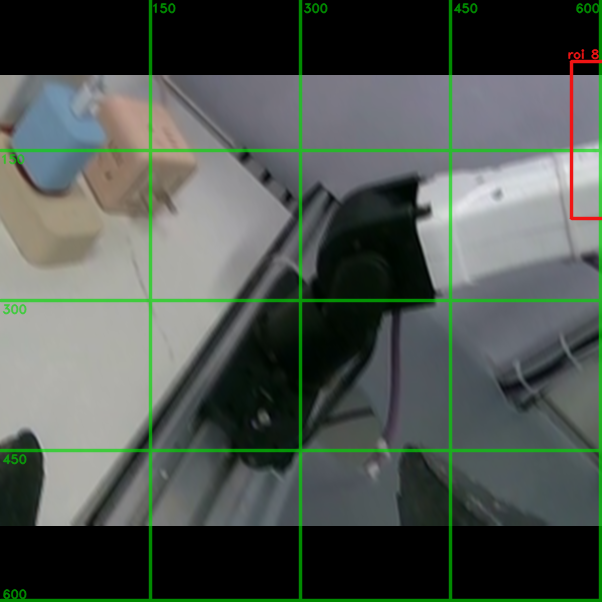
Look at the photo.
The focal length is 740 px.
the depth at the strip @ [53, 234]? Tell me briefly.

In camera coordinates, the strip @ [53, 234] has a depth of 42.1 cm.

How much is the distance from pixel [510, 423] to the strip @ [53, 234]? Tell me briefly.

The real-world distance between pixel [510, 423] and the strip @ [53, 234] is approximately 52.0 cm.

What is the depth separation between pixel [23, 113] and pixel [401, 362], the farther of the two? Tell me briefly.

Along the optical axis, pixel [401, 362] is offset behind pixel [23, 113] by 23.3 cm.

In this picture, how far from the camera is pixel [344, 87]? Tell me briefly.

The estimated depth of pixel [344, 87] from the camera is 73.5 cm.

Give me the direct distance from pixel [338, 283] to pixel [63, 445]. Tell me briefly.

The real-world distance between pixel [338, 283] and pixel [63, 445] is approximately 18.5 cm.

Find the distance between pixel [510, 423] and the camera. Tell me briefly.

Measured from the camera, pixel [510, 423] is 76.3 cm away.

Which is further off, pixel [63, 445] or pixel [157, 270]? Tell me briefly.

Comparing pixel [157, 270] and pixel [63, 445], the more distant object is pixel [157, 270].

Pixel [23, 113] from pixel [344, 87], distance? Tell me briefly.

A string stretched from pixel [23, 113] to pixel [344, 87] would measure 37.0 cm.

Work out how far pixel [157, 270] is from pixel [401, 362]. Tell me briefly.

Straight-line distance, pixel [157, 270] to pixel [401, 362]: 26.1 cm.

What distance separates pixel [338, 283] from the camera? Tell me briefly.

From the viewpoint of this photo, pixel [338, 283] is 44.7 cm away.

